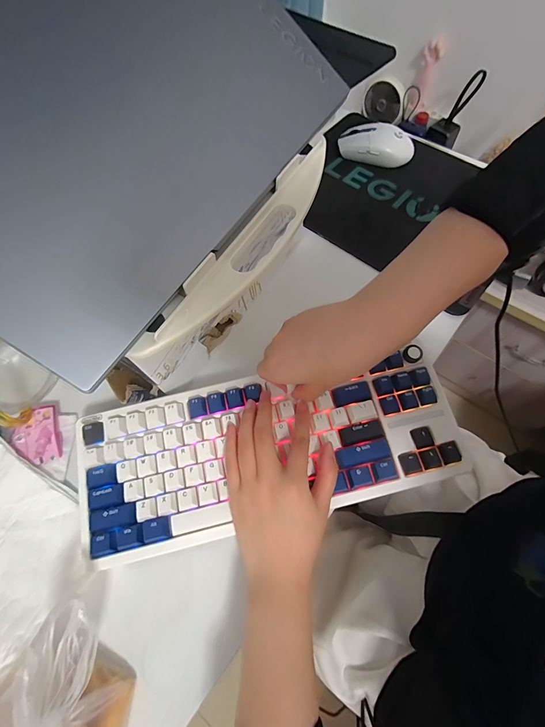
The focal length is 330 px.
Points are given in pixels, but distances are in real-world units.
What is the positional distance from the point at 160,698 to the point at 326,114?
1.777 feet

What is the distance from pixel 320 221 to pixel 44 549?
492 millimetres

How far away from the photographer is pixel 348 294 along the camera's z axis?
16.71 inches

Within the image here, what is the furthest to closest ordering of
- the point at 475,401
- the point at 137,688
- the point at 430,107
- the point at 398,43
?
the point at 475,401 → the point at 430,107 → the point at 398,43 → the point at 137,688

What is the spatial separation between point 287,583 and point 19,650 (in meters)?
0.235

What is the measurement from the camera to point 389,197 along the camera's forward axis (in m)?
0.480

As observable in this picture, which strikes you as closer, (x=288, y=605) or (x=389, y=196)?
(x=288, y=605)

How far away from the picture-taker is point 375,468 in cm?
30.7

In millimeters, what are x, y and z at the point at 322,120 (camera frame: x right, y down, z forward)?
(51, -247, 333)

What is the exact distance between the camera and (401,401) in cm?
32.5

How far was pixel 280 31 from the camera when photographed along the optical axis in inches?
11.39

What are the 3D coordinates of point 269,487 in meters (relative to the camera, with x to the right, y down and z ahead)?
(-0.003, 0.101, 0.268)

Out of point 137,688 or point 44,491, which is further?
point 44,491

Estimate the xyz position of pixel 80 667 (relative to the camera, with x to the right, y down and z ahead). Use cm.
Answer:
(-13.7, 21.8, 23.5)

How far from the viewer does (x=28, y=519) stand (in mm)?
319

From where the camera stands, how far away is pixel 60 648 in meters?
0.229

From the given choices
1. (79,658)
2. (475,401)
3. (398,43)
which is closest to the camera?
(79,658)

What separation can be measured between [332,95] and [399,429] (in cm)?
32.7

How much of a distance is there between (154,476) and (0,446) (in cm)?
16.4

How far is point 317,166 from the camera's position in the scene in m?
0.297

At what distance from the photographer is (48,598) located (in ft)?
0.946

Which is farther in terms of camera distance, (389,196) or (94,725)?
(389,196)

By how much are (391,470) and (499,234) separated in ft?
0.685
